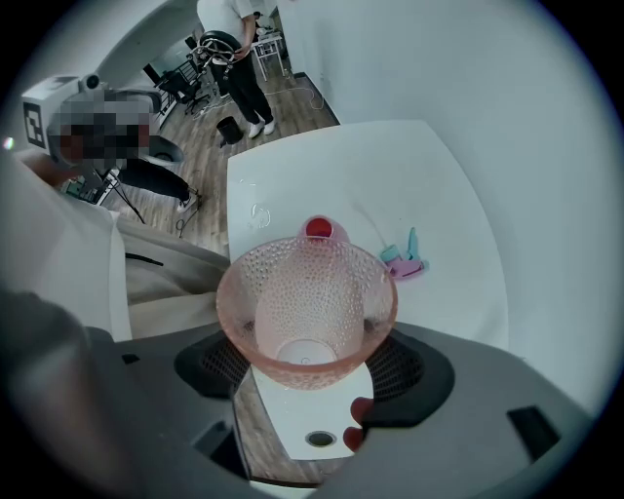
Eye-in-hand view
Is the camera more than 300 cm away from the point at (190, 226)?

no

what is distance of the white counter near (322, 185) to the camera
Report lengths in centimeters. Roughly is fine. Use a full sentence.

Seen from the camera, the white counter near (322, 185) lies at a depth of 29 cm.

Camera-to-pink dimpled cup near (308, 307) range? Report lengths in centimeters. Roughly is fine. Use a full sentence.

Relative to the camera, the pink dimpled cup near (308, 307) sits at a depth of 10 cm.

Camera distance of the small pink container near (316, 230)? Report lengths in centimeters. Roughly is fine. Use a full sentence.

The small pink container near (316, 230) appears at a camera distance of 12 cm.

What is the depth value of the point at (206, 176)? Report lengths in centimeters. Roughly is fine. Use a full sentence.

The depth of the point at (206, 176) is 139 cm.

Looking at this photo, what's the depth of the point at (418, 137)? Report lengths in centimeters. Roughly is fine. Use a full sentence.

The range from the camera to the point at (418, 137) is 29 cm.

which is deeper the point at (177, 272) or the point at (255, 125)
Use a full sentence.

Of the point at (177, 272) and the point at (255, 125), the more remote from the camera is the point at (255, 125).

